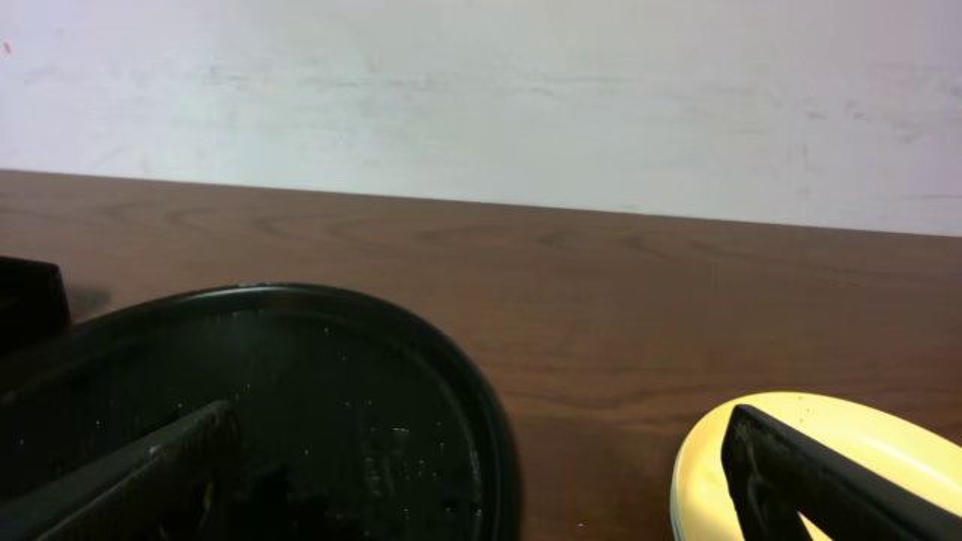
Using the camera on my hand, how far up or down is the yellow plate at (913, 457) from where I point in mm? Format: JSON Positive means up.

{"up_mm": -120}

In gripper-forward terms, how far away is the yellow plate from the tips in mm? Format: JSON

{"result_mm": 115}

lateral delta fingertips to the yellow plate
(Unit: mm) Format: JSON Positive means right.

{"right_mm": 223}

